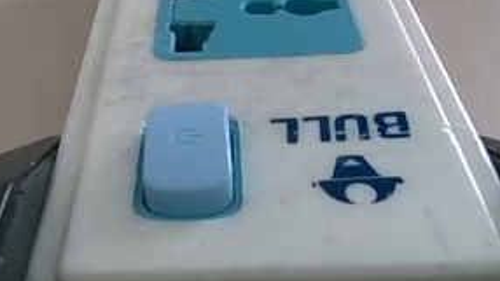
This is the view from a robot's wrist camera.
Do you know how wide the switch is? About 1.1 centimetres, judging by the image.
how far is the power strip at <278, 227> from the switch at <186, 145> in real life I'd say 1.5 centimetres.
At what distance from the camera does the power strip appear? It's roughly 7.7 centimetres from the lens.
